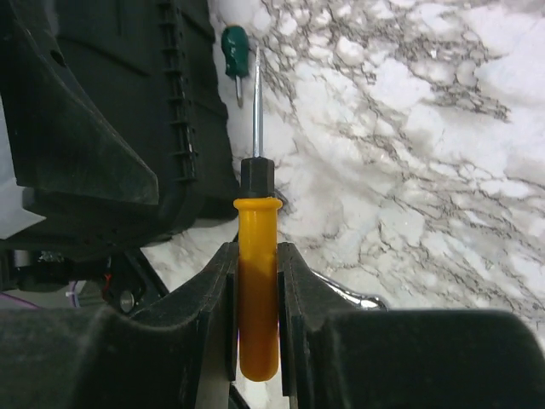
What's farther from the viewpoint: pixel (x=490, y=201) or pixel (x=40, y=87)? Pixel (x=490, y=201).
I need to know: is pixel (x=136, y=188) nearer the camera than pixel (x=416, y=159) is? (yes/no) Yes.
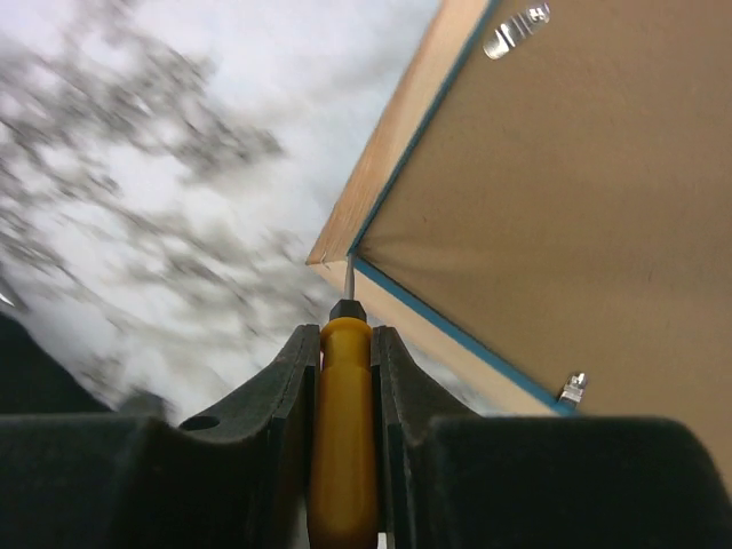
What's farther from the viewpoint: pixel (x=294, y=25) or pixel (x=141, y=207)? Pixel (x=141, y=207).
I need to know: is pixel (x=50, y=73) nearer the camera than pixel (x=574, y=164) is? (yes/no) No.
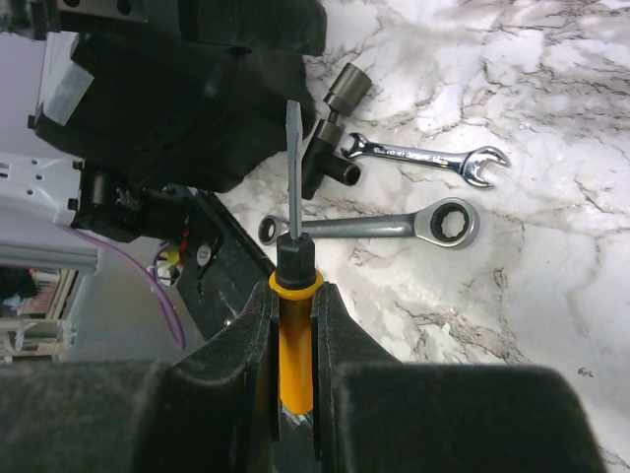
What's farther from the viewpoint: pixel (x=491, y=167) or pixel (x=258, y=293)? Pixel (x=491, y=167).
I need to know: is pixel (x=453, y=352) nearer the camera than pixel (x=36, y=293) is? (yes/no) Yes.
